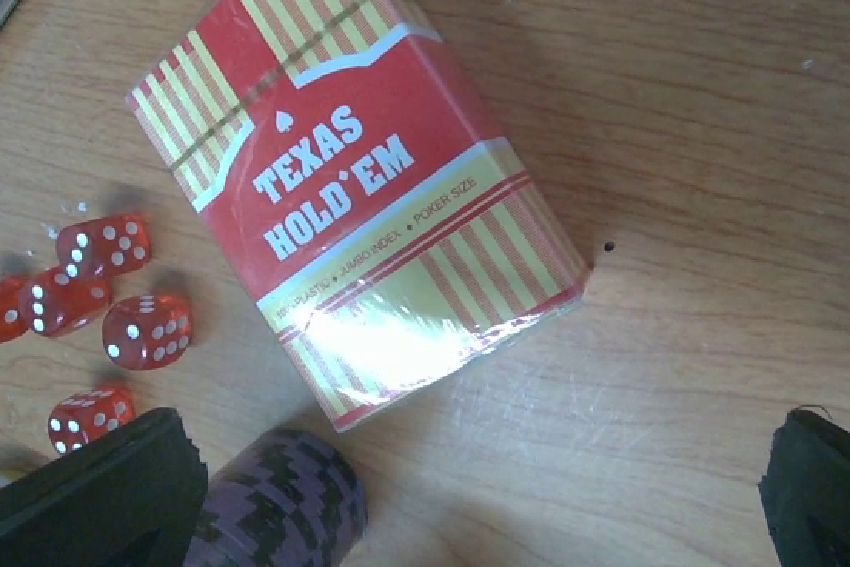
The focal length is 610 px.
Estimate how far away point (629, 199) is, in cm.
12.5
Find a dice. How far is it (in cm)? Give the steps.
Pixel: (150, 327)
Edge pixels: (147, 296), (147, 369)
Size in pixels = 369 − 296 = 73 px
True size ≈ 1.9 cm
Depth = focal length × true size / size in pixels = 610 × 1.9 / 73 = 15.9 cm
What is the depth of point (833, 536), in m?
0.079
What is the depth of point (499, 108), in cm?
13.0
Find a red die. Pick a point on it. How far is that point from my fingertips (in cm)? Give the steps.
Where the fingertips would meet: at (480, 440), depth ≈ 9.5 cm
Red die: at (108, 247), depth ≈ 15.5 cm
Ahead = object depth − fingertip depth = 15.5 − 9.5 = 6.0 cm
Right of the fingertips ≈ -9.6 cm
Down from the fingertips ≈ -2.9 cm
Straight-line distance = √(ahead² + right² + down²) = √(6.0² + (-9.6)² + (-2.9)²) = 11.7 cm
